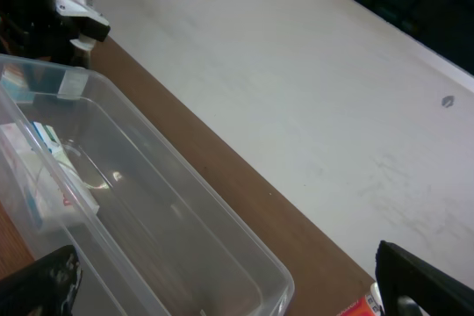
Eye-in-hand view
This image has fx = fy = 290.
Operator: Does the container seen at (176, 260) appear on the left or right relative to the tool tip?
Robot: That's left.
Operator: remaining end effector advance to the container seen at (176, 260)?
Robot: Close to 17 cm.
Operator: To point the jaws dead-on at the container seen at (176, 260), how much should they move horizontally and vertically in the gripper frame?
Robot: Move 5 cm to the left and 16 cm down.
